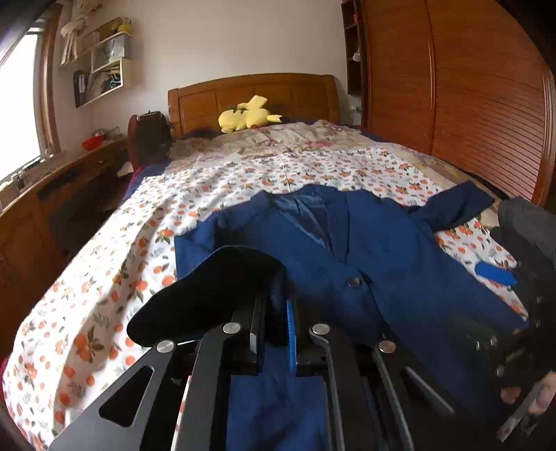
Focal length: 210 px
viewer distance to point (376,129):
1355 mm
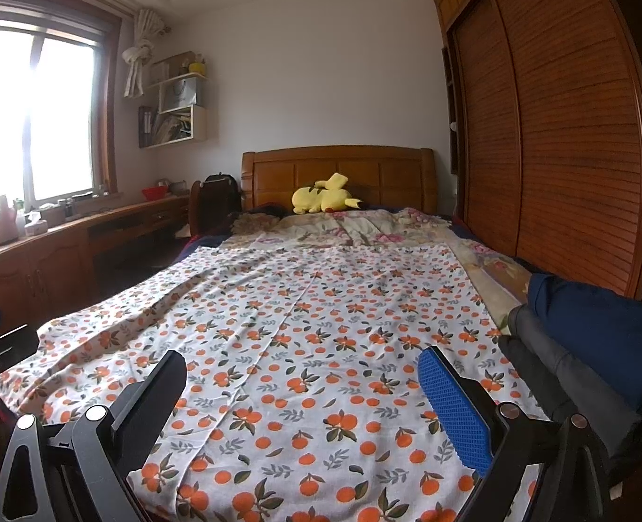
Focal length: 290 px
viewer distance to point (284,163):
2090 mm
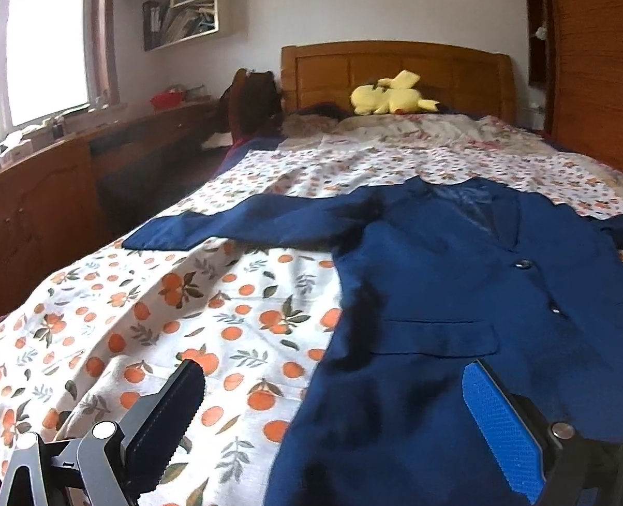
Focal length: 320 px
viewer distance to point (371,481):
144 mm
